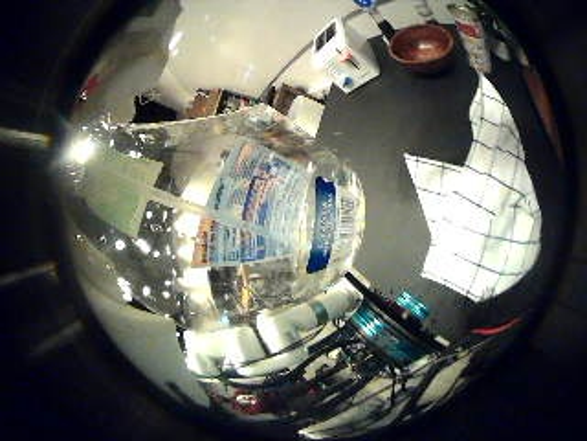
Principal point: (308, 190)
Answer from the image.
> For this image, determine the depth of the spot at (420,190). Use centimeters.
The depth is 24.1 centimeters.
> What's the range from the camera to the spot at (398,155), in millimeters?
I'd say 306 millimeters.
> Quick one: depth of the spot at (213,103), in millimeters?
Roughly 1399 millimeters from the viewpoint.
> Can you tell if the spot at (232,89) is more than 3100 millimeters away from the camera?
nope
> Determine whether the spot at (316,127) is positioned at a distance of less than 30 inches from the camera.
nope
